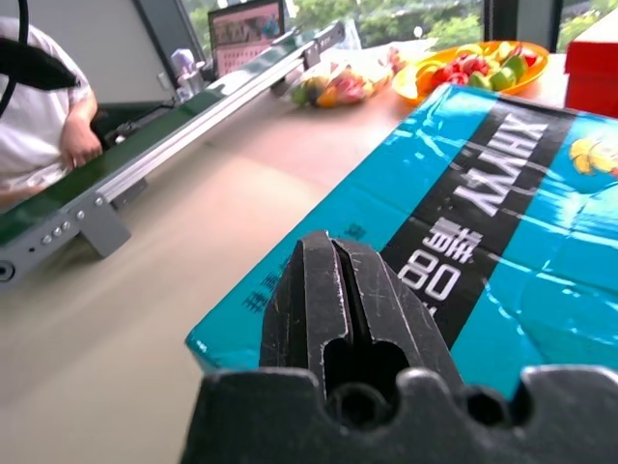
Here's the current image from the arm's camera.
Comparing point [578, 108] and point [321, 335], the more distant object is point [578, 108].
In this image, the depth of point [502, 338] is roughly 13.1 centimeters.
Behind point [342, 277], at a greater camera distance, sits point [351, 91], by 40.9 centimeters.
